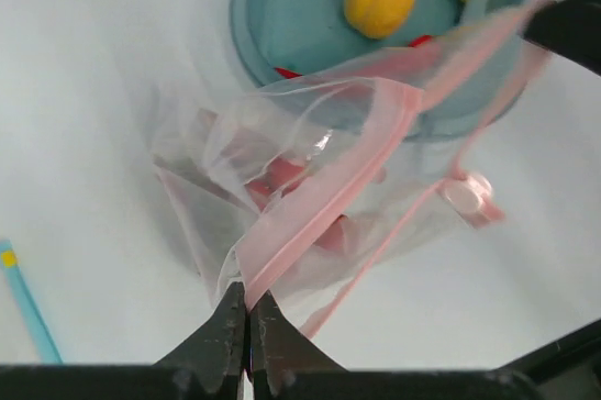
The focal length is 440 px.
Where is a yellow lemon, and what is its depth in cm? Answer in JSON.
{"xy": [379, 0], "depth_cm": 38.4}
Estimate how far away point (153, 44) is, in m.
0.412
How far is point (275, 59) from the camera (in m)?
0.415
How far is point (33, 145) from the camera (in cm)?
40.1
